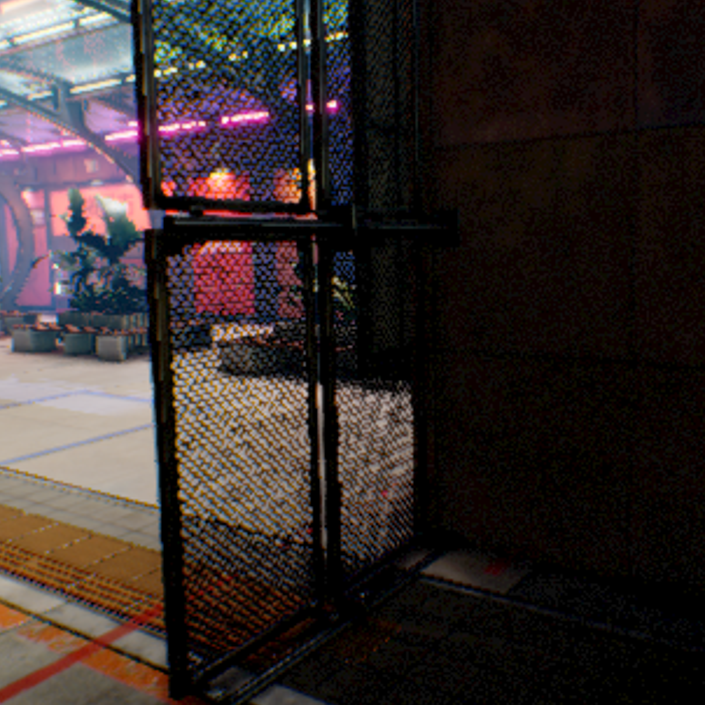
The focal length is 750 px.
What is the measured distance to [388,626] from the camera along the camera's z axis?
464 cm

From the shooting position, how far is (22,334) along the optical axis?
18002mm

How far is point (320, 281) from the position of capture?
15.3 ft

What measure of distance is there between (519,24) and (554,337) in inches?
84.3

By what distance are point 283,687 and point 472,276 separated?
2963 mm

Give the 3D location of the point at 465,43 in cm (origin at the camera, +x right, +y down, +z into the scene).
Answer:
(82, -220, 519)

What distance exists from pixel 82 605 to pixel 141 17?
373 cm

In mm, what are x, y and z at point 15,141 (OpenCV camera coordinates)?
(-11699, -7462, 27018)

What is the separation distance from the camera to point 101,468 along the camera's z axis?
8290mm

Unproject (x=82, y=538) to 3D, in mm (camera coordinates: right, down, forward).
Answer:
(-2173, 1512, 6357)

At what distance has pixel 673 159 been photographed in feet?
14.6

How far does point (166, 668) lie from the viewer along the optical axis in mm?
4343

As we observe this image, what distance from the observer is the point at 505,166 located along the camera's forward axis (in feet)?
16.8

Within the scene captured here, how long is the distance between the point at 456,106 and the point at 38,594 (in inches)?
177

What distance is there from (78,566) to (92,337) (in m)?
12.5

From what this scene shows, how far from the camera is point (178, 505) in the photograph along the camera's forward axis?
3.81m

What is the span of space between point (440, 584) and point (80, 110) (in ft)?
64.1

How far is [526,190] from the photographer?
5.06 metres
